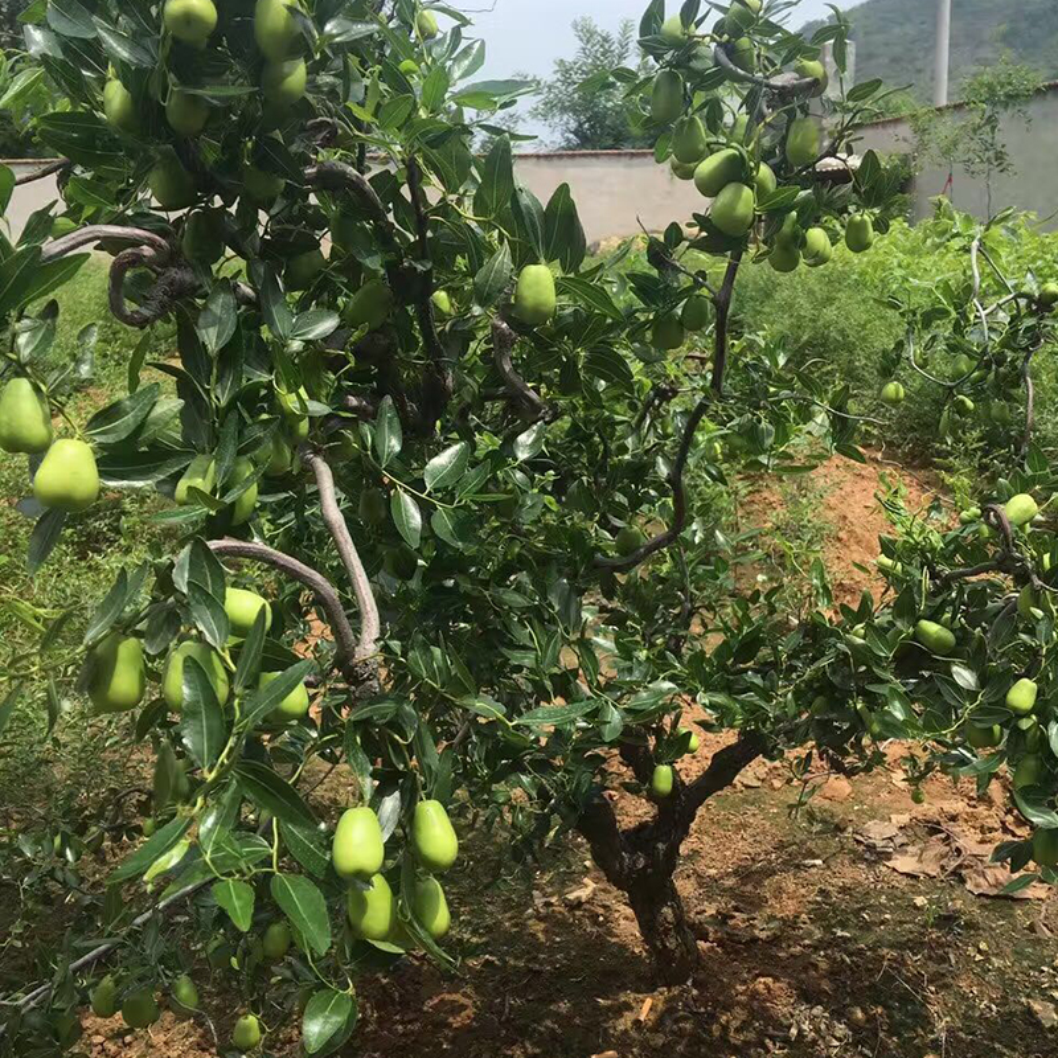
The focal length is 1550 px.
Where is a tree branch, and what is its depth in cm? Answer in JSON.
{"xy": [348, 558], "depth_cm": 93.0}
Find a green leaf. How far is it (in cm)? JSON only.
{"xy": [201, 716], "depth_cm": 80.8}
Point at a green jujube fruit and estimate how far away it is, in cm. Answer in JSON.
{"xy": [117, 673], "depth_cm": 86.6}
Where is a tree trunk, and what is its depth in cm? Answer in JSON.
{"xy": [664, 927], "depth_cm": 179.1}
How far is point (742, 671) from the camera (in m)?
1.56
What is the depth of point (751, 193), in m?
1.08
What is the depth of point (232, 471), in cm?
93.9
